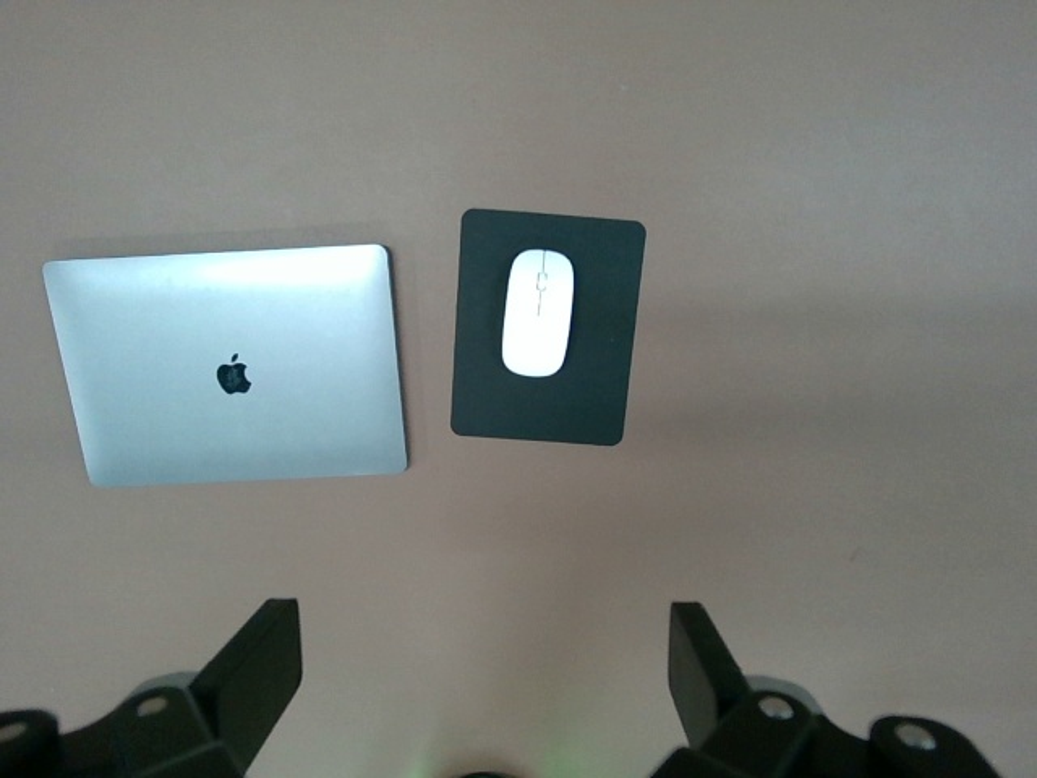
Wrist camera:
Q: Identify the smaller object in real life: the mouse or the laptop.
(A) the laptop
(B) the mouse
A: (B)
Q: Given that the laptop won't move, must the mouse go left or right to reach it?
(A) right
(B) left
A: (B)
